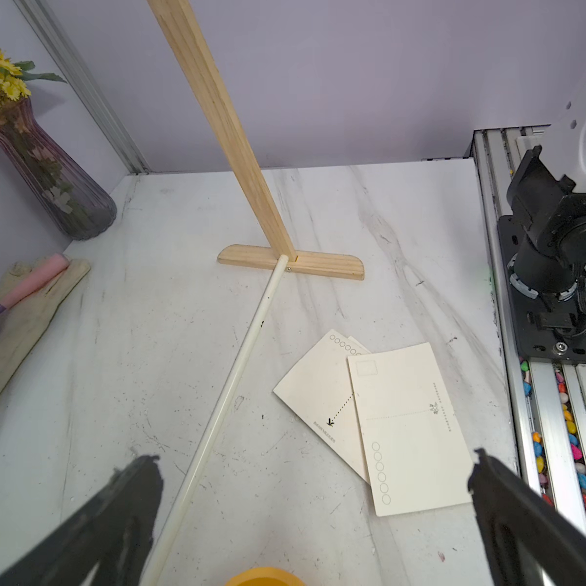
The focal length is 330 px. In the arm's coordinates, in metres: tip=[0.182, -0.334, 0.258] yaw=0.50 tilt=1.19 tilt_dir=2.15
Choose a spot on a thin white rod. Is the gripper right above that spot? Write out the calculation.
Thin white rod: pixel (216, 424)
Going straight down, the gripper lands at: (375, 550)
Offset right in the picture ≈ -0.156 m
Offset up in the picture ≈ 0.101 m
Picture right, in the arm's axes = (cos(yaw), sin(yaw)) = (cos(0.50), sin(0.50)) = (0.878, 0.479)
Picture up, in the arm's axes = (-sin(yaw), cos(yaw)) = (-0.479, 0.878)
Move = offset right × picture right + offset up × picture up = -0.156 × (0.878, 0.479) + 0.101 × (-0.479, 0.878) = (-0.185, 0.014) m
Goal = tip + move = (0.182, -0.334) + (-0.185, 0.014) = (-0.003, -0.320) m
Distance to move = √((-0.185)² + 0.014²) = 0.186 m
Lined up (within 0.02 m)? 0.186 ≥ 0.02, so no
